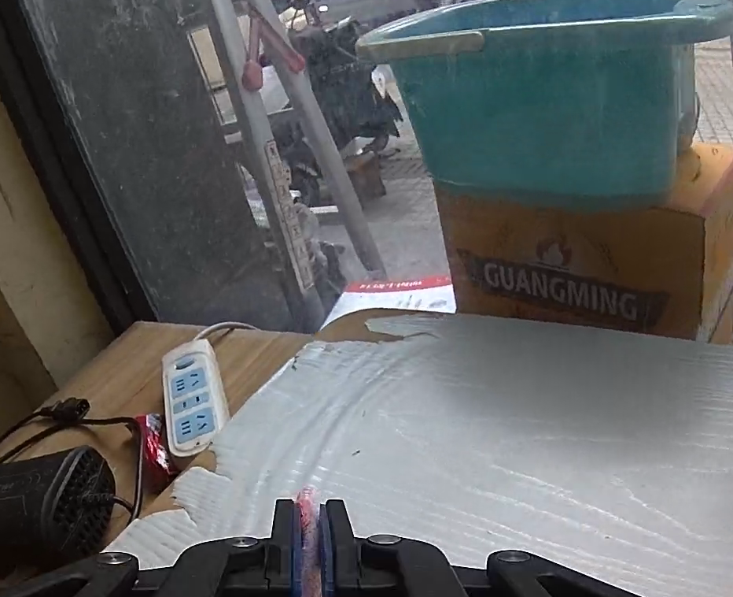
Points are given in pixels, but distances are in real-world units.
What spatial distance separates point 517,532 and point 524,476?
40 mm

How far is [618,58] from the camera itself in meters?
0.397

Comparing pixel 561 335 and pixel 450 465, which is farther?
pixel 561 335

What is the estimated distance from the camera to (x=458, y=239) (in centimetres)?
65.1

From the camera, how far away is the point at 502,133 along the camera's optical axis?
1.620 feet

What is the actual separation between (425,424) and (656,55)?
1.078 ft

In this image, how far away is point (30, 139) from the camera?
2.018ft

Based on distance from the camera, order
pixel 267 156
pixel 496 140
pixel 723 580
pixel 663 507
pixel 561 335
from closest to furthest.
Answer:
pixel 723 580 → pixel 663 507 → pixel 561 335 → pixel 496 140 → pixel 267 156

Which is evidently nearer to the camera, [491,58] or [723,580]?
[723,580]

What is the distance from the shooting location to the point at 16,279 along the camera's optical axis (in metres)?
0.633

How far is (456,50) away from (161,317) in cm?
51.4

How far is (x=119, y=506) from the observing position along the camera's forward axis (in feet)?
1.388

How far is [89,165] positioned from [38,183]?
0.072 m

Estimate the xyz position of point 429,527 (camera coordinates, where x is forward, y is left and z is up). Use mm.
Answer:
(307, -37, -125)

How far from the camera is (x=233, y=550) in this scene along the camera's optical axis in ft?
0.284

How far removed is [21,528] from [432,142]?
0.477 meters

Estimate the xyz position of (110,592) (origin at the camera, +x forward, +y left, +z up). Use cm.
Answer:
(6.9, 3.5, -4.0)

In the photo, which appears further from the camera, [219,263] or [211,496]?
[219,263]

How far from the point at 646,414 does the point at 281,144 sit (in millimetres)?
414

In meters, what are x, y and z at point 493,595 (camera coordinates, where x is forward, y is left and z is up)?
(0.078, -0.020, -0.043)

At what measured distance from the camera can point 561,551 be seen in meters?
0.271

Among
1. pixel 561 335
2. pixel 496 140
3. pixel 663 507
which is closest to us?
pixel 663 507

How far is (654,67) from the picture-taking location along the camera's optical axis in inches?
15.49
